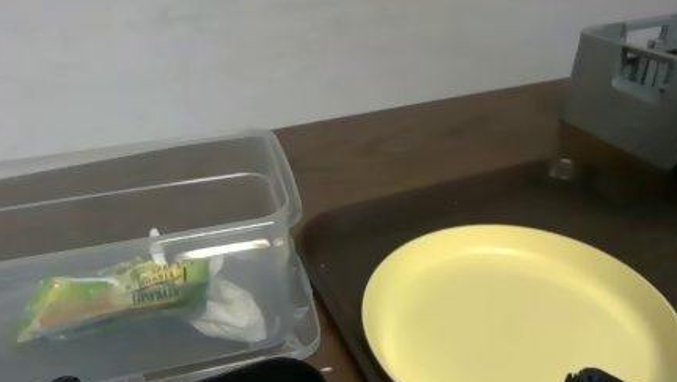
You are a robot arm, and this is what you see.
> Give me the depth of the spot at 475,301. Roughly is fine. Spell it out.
Thirty-four centimetres
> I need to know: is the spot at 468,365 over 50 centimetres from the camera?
No
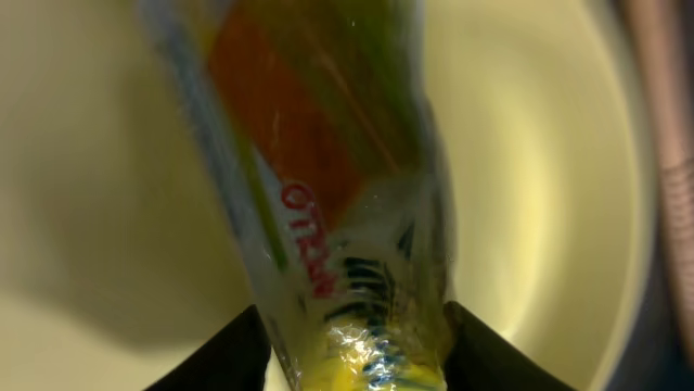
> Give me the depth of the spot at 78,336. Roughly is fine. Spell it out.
Nine centimetres
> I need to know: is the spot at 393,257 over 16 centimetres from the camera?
No
